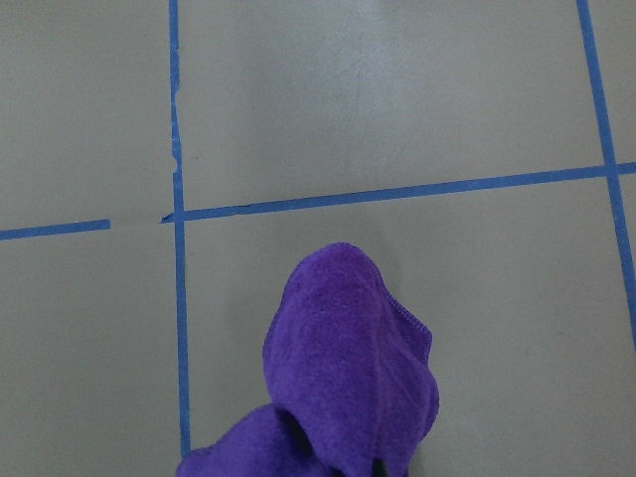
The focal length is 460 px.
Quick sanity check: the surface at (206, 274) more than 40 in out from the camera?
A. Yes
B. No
B
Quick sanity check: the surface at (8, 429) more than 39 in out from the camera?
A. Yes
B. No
B
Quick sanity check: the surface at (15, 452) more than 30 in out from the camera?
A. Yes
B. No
B
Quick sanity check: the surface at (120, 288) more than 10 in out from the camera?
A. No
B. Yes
B
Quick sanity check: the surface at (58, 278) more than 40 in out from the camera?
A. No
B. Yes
A
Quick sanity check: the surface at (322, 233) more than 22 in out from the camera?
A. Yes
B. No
B
